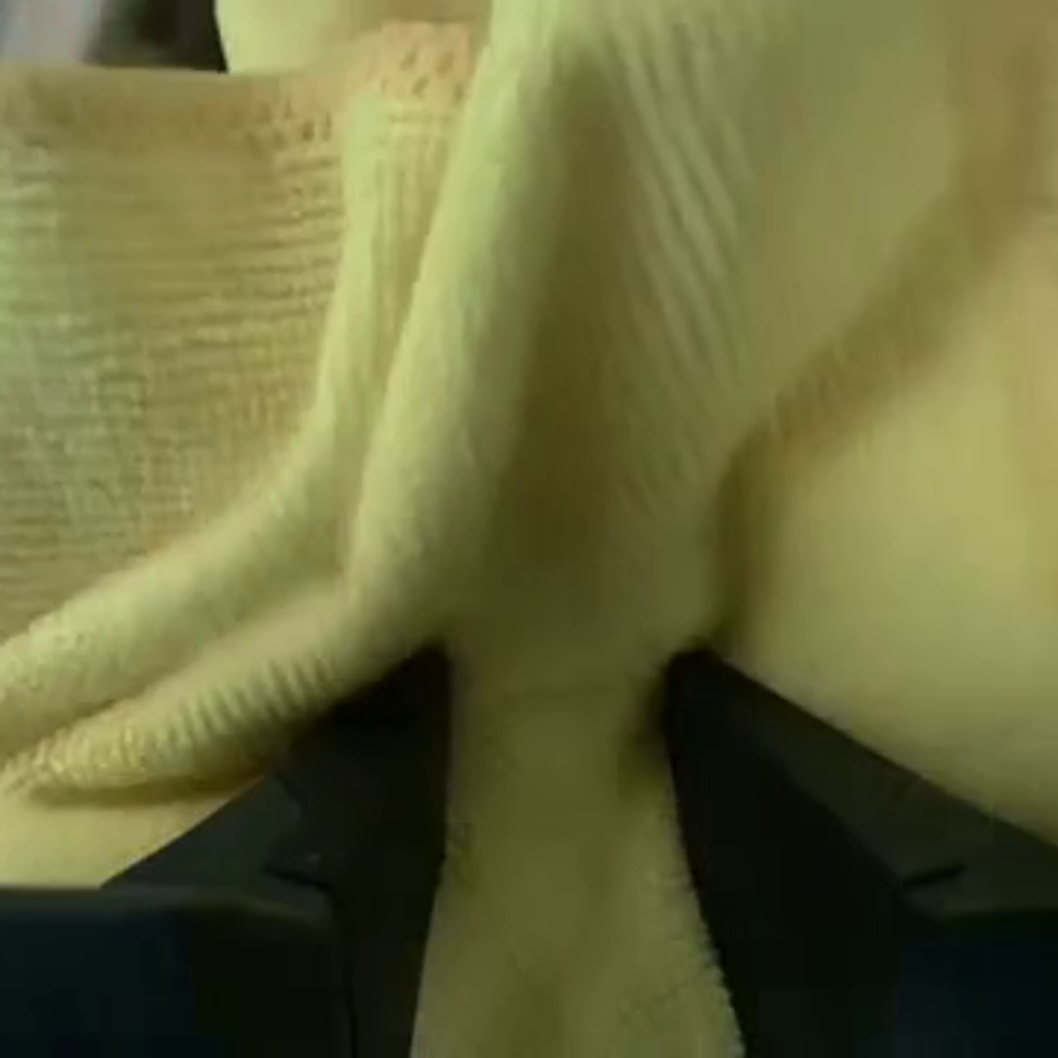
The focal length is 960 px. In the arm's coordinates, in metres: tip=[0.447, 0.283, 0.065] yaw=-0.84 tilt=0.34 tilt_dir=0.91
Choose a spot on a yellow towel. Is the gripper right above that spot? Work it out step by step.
Yellow towel: pixel (548, 824)
Spot straight below the gripper: (570, 703)
Gap right in the image ~ -0.002 m
Gap up in the image ~ -0.010 m
Image right, in the arm's axes = (cos(yaw), sin(yaw)) = (cos(-0.84), sin(-0.84)) = (0.667, -0.745)
Image up, in the arm's axes = (-sin(yaw), cos(yaw)) = (0.745, 0.667)
Move = gap right * image right + gap up * image up = -0.002 * (0.667, -0.745) + (-0.010) * (0.745, 0.667) = (-0.009, -0.005) m
Goal = tip + move = (0.447, 0.283) + (-0.009, -0.005) = (0.438, 0.278) m
Distance to move = sqrt((-0.009)**2 + (-0.005)**2) = 0.010 m
Lined up (within 0.02 m)? 0.010 < 0.02, so yes
